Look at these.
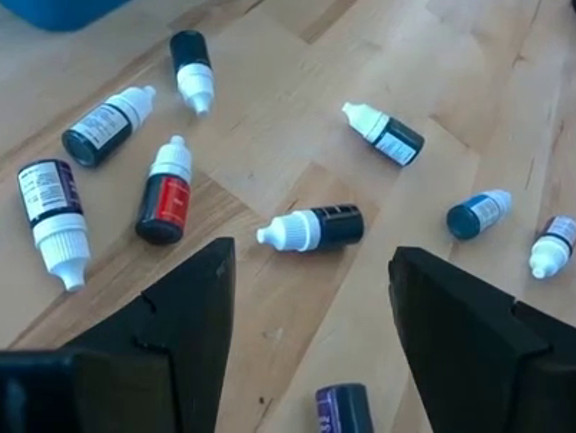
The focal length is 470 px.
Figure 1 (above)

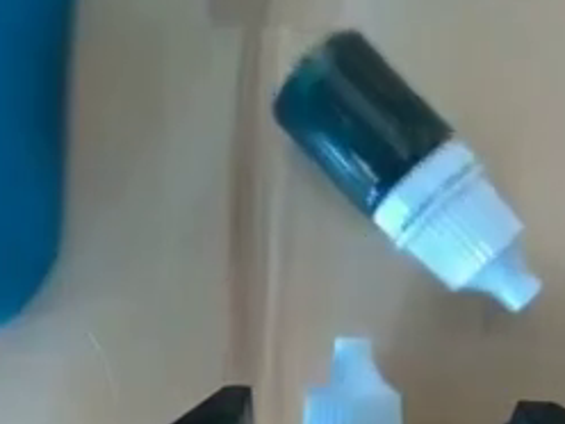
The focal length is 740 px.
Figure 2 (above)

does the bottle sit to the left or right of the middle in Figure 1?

Left

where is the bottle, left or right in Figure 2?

Right

